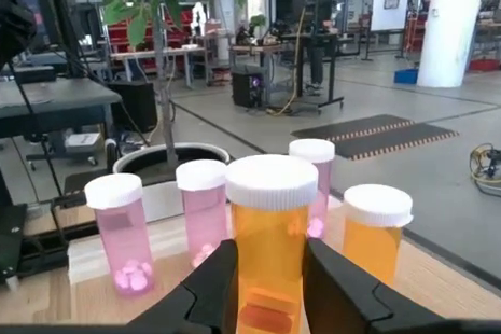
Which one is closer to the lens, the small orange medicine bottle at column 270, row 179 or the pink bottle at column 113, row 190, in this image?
The small orange medicine bottle.
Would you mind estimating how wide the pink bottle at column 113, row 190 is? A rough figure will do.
2 cm.
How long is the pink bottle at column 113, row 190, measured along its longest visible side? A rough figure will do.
6 cm.
